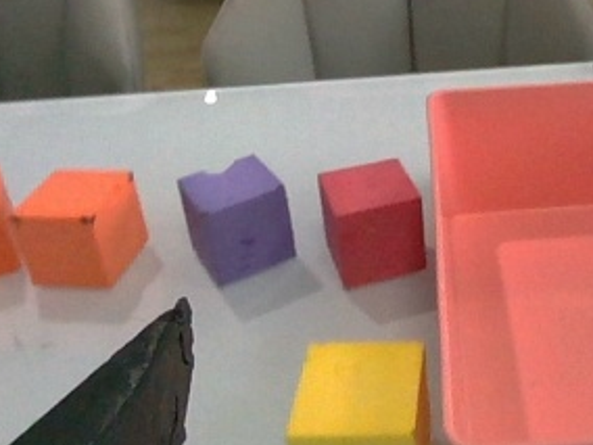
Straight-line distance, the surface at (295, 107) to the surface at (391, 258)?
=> About 30.6 cm.
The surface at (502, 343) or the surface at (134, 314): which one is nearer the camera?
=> The surface at (502, 343).
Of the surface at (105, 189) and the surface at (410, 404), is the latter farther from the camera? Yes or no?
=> No.
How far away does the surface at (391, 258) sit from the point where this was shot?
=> About 57.0 cm.
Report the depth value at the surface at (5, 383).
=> About 55.4 cm.
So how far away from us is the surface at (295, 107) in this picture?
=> About 83.5 cm.
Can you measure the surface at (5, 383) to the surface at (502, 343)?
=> About 30.4 cm.
